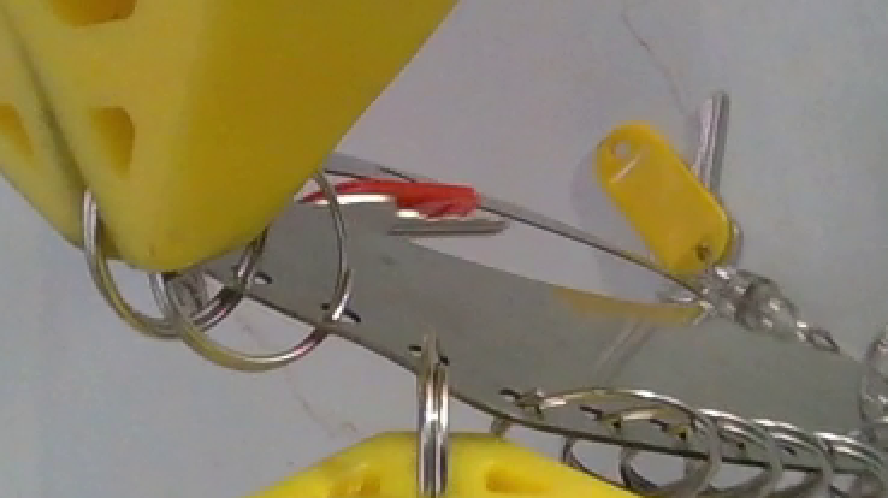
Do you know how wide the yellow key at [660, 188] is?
The width across the yellow key at [660, 188] works out to 2.2 cm.
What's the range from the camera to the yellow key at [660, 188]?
The range from the camera to the yellow key at [660, 188] is 25.6 cm.
